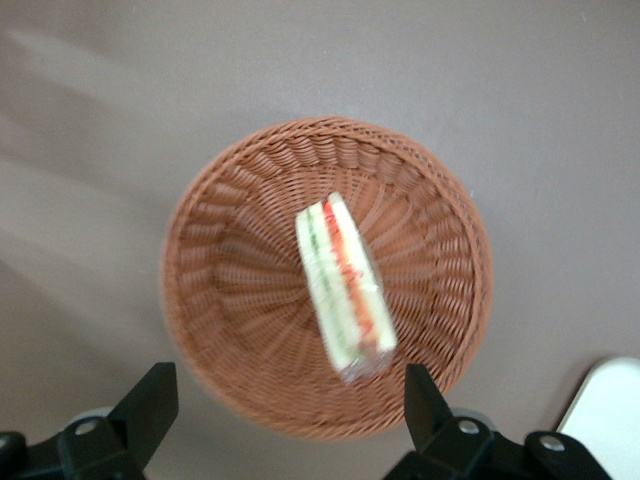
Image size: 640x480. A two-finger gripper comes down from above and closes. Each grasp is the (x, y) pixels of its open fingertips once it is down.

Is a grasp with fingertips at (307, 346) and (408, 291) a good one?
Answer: Yes

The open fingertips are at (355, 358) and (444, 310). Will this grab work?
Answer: No

